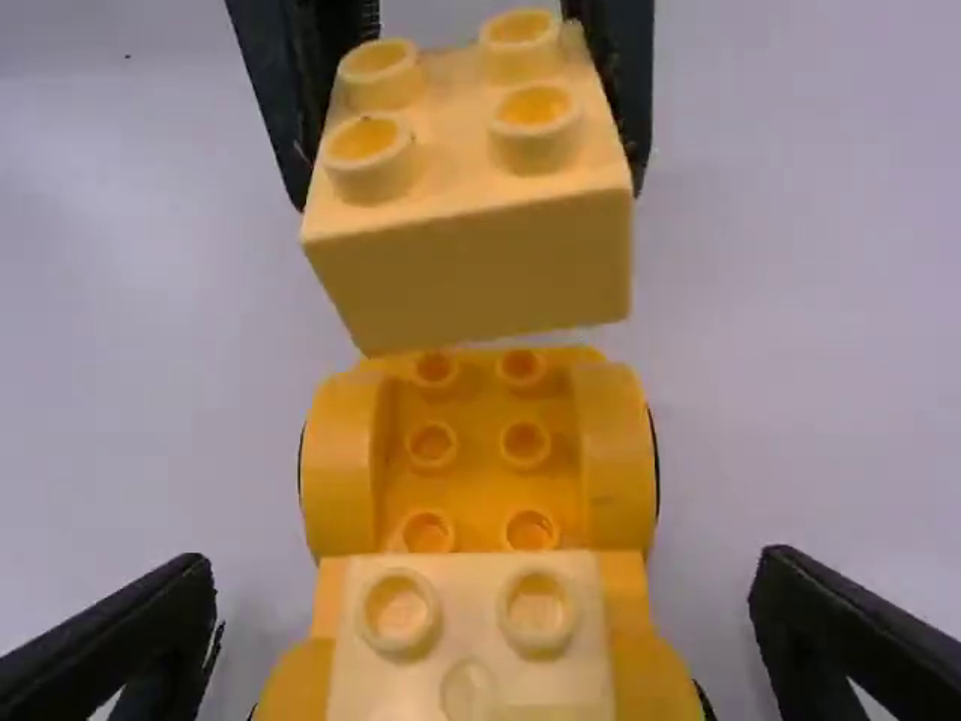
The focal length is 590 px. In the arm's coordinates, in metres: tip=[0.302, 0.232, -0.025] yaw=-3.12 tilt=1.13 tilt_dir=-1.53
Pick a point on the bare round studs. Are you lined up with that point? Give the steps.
Bare round studs: pixel (524, 445)
Where the gripper would land, going straight down: (486, 583)
Error right in the picture ~ 0.007 m
Error up in the picture ~ 0.020 m
Picture right, in the arm's axes = (cos(yaw), sin(yaw)) = (cos(-3.12), sin(-3.12)) = (-1.000, -0.022)
Picture up, in the arm's axes = (-sin(yaw), cos(yaw)) = (0.022, -1.000)
Move = error right * picture right + error up * picture up = 0.007 * (-1.000, -0.022) + 0.020 * (0.022, -1.000) = (-0.007, -0.020) m
Goal = tip + move = (0.302, 0.232) + (-0.007, -0.020) = (0.295, 0.212) m
Distance to move = sqrt((-0.007)**2 + (-0.020)**2) = 0.021 m
Lined up (within 0.02 m)? 0.021 >= 0.02, so no
